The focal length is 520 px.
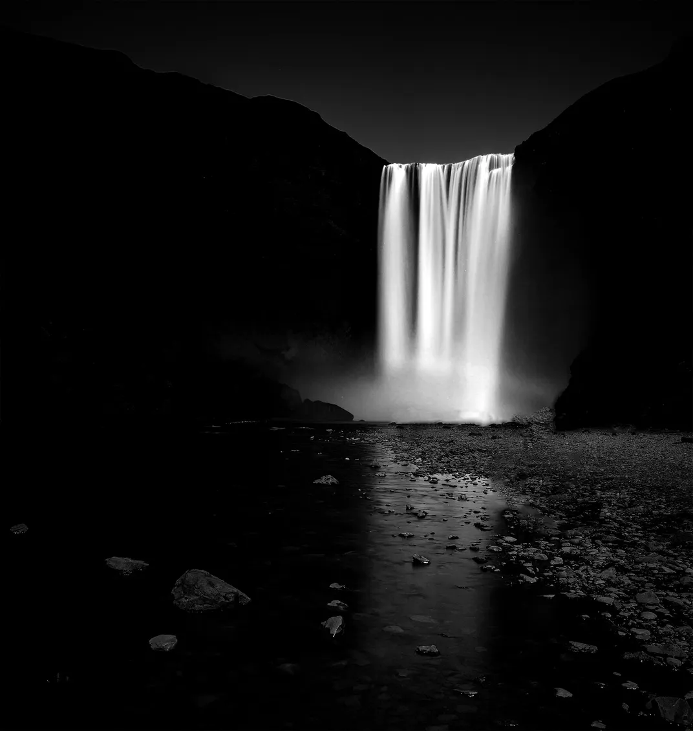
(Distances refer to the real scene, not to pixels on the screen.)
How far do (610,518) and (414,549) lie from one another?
12.4 ft

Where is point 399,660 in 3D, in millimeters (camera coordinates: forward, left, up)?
(4574, -462, -2584)

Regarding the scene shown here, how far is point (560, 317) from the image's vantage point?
116 ft

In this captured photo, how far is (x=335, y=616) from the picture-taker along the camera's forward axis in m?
5.31

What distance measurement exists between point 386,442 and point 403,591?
15358mm

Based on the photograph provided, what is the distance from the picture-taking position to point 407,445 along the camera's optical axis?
20031 millimetres

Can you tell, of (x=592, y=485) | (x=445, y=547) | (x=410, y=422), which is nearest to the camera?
(x=445, y=547)

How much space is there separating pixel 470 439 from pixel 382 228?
22479 millimetres

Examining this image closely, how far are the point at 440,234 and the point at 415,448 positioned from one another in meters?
22.9

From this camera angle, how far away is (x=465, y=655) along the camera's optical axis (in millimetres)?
4676

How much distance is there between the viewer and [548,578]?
246 inches

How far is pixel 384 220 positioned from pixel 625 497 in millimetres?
32043

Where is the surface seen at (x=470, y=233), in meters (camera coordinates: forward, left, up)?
(37.00, -8.78, 9.40)

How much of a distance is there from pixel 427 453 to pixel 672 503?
822 centimetres

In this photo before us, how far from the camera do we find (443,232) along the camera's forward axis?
3772cm

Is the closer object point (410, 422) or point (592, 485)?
point (592, 485)

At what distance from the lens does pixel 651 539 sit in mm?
7680

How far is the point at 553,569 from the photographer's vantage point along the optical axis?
652 cm

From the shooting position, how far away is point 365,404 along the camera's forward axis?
39.9 meters

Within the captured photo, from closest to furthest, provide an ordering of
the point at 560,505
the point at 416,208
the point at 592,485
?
1. the point at 560,505
2. the point at 592,485
3. the point at 416,208

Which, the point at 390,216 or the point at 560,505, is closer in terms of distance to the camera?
the point at 560,505

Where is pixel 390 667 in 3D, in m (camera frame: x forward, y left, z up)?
(4.45, -0.38, -2.58)

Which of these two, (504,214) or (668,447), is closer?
(668,447)
